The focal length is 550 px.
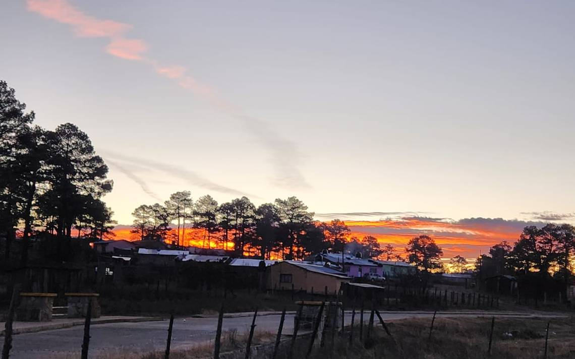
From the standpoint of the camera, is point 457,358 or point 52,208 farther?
point 52,208

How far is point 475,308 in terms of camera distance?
57062 millimetres

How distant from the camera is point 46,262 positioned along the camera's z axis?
47.3 meters

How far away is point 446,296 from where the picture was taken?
58.8 meters

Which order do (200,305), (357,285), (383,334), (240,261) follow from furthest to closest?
1. (240,261)
2. (357,285)
3. (200,305)
4. (383,334)

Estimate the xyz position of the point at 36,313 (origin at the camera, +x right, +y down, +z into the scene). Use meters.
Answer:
(-10.77, 5.73, 23.70)

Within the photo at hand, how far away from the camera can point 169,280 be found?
51344 mm

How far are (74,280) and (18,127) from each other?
550 inches

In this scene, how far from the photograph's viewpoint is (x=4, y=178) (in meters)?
39.4

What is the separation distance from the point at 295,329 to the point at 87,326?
26.2 feet

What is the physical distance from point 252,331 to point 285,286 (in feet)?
146

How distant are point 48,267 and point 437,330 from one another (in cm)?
2290

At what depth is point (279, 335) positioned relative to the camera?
15758 mm

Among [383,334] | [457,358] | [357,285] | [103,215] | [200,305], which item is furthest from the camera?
[103,215]

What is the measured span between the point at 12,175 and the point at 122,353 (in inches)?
1198

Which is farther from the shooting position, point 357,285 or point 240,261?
point 240,261

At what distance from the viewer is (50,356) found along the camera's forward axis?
14.4m

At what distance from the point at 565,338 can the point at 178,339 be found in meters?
26.1

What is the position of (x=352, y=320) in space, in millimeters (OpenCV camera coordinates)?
(2636, 5690, 22344)

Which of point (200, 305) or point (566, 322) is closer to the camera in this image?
point (200, 305)

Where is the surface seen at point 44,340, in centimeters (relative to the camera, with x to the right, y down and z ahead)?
(-803, 530, 1827)

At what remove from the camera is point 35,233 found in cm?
5053

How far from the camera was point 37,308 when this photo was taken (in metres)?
23.7
